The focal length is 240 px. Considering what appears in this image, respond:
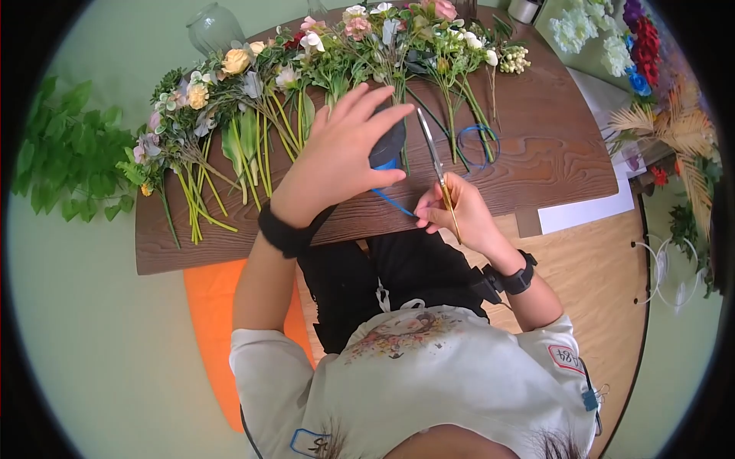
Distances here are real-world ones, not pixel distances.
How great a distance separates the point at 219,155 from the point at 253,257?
0.308 meters

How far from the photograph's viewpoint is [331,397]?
196mm

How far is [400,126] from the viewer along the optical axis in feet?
0.801

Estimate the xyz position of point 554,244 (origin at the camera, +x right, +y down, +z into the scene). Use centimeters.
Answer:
(104.1, 5.5, 103.0)

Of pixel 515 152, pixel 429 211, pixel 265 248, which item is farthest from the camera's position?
pixel 515 152

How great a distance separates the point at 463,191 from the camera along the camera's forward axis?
0.247 meters

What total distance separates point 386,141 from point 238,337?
28.2cm

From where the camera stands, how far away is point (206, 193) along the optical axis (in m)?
0.373

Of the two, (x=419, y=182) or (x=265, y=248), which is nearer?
(x=265, y=248)

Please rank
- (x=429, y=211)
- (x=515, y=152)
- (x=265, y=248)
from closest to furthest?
(x=265, y=248) < (x=429, y=211) < (x=515, y=152)

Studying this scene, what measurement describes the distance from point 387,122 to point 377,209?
151 millimetres

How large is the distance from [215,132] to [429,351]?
532 mm

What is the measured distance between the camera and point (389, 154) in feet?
0.799

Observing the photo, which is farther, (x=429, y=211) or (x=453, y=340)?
(x=429, y=211)

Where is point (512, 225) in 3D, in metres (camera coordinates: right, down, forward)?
(0.736, -0.047, 1.057)

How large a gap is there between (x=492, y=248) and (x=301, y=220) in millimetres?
205

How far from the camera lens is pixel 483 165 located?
12.96 inches

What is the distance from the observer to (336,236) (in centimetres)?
33.7

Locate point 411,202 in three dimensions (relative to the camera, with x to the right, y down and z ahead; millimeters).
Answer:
(59, -46, 328)

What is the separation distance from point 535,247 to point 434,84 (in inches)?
42.57

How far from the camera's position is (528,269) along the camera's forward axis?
251 mm

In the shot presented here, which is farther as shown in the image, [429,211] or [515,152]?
[515,152]

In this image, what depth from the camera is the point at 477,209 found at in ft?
0.796
